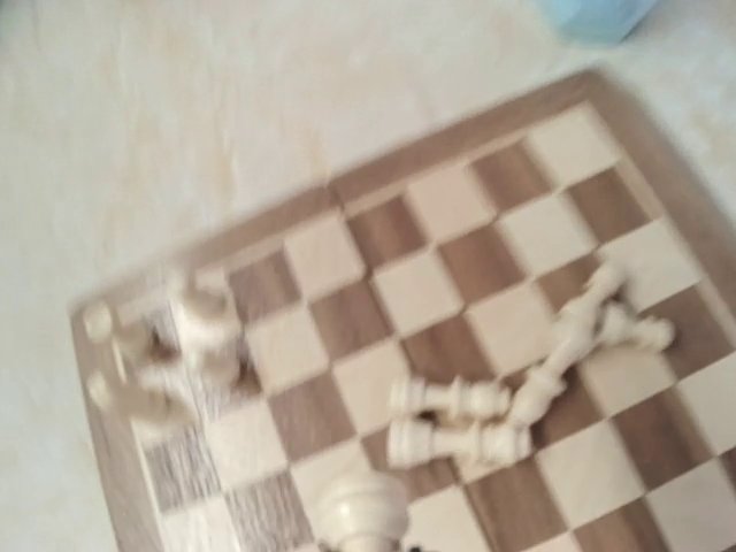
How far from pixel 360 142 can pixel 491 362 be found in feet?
0.460

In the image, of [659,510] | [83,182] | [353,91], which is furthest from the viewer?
[83,182]

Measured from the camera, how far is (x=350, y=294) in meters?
0.241

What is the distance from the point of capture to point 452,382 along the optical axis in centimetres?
21.9

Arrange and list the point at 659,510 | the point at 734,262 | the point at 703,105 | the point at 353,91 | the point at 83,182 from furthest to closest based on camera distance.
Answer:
the point at 83,182
the point at 353,91
the point at 703,105
the point at 734,262
the point at 659,510

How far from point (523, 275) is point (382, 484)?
0.497 feet

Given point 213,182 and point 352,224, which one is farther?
point 213,182

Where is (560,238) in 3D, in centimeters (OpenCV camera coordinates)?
(8.1, -1.5, 23.2)

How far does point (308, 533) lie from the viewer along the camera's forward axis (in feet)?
0.687

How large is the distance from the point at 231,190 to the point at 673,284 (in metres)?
0.218

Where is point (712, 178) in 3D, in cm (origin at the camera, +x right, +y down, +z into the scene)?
(16.6, -4.6, 25.2)

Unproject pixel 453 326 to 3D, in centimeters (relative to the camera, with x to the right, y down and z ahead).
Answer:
(3.6, 1.9, 22.8)

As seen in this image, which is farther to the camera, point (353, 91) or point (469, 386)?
point (353, 91)

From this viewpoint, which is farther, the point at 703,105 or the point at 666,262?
the point at 703,105

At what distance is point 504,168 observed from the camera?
24.9cm

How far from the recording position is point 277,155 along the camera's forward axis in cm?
30.9

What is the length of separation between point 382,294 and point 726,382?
139 mm

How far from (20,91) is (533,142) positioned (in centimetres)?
36.7

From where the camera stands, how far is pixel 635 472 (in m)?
0.193

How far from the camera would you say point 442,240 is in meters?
0.242

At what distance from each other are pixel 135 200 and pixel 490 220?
0.200 metres

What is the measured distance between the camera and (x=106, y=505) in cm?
23.0

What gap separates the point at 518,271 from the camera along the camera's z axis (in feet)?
0.755
